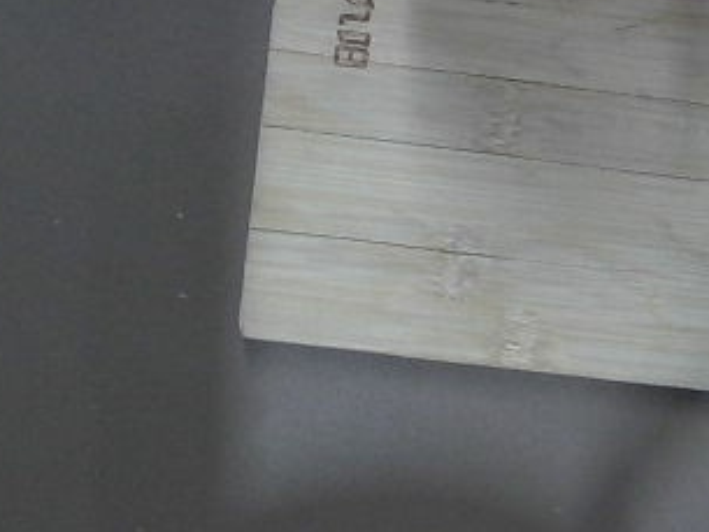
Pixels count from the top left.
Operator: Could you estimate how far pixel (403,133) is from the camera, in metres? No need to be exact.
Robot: 0.31
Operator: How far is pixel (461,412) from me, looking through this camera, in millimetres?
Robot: 345
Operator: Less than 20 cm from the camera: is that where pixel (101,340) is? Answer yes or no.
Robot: No.
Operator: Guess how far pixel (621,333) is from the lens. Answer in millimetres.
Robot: 322
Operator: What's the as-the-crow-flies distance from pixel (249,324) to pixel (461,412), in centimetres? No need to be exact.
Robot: 7
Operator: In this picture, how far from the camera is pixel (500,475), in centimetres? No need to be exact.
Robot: 35
